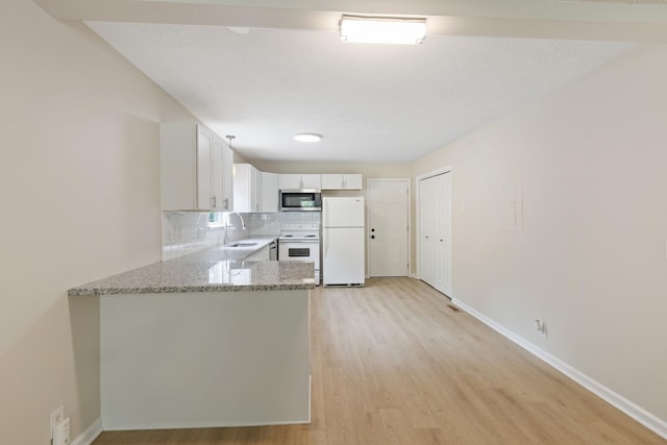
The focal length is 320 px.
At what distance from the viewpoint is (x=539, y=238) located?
287 cm

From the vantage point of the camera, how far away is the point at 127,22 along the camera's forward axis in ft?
5.23

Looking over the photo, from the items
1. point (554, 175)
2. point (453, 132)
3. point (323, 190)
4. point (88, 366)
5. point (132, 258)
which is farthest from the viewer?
point (323, 190)

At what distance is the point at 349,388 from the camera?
2.38m

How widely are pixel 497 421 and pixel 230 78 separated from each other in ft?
9.88

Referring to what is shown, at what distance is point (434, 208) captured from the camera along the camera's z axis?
5469mm

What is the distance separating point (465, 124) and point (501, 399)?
2810 millimetres

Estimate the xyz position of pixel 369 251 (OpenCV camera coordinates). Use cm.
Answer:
(72, 58, 634)

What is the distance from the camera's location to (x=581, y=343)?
2.43 m

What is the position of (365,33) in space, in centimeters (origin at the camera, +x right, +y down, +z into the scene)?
(16, -94, 158)

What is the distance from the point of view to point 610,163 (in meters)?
2.20

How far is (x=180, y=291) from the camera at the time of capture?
1.71 metres

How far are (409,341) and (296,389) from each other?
61.8 inches

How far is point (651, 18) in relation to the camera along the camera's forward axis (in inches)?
59.7

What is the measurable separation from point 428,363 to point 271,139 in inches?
129

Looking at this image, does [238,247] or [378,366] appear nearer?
[378,366]

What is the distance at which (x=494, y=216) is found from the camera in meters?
3.58

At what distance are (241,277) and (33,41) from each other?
4.88ft

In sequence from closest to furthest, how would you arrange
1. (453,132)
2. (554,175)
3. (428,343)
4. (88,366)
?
1. (88,366)
2. (554,175)
3. (428,343)
4. (453,132)

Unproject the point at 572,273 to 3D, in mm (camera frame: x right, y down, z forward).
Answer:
(1887, 403, 2508)

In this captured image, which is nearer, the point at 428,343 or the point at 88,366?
the point at 88,366

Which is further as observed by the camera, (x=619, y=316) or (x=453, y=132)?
(x=453, y=132)

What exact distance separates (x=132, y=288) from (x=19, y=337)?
452mm
